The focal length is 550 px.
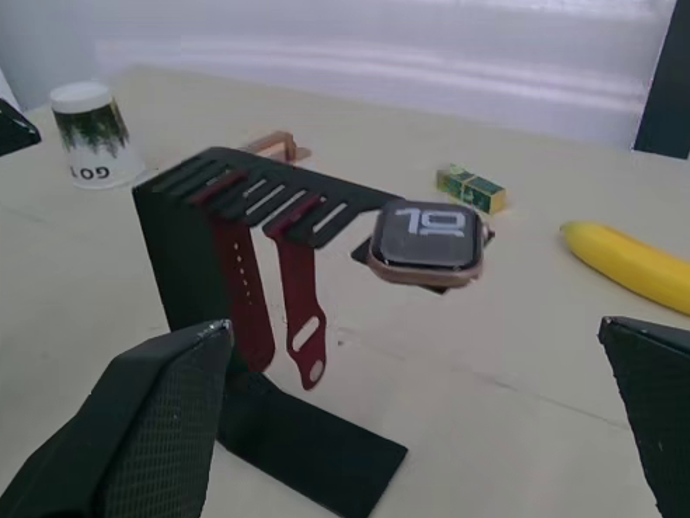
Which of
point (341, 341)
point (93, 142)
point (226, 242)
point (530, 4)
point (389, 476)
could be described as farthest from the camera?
point (530, 4)

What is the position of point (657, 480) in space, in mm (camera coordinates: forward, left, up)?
(83, -49, -35)

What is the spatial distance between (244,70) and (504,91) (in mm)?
457

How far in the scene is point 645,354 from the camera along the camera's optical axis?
88 millimetres

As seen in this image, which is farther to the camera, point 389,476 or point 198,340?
point 389,476

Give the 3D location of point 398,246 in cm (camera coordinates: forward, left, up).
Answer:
(17.4, -1.7, 0.4)

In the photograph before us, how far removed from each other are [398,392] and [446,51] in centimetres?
60.8

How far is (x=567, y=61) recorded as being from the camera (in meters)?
0.741

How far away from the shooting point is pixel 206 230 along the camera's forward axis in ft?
0.759

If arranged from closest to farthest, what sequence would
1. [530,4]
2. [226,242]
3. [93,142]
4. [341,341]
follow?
1. [226,242]
2. [341,341]
3. [93,142]
4. [530,4]

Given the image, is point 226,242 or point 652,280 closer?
point 226,242

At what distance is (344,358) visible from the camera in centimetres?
37.9

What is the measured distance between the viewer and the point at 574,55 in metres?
0.733

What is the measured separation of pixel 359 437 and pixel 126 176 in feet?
1.362

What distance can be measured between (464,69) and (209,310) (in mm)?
668

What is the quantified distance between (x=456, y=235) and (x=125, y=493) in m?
0.137

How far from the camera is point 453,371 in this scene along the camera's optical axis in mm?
365

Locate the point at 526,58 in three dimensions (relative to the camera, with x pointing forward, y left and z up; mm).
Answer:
(762, -251, 277)

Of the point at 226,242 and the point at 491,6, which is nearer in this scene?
the point at 226,242

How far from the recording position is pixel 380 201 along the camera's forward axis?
0.211 metres

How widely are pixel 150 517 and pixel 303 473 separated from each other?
0.836ft

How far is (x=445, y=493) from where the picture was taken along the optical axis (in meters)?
0.295

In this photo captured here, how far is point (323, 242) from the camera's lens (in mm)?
197
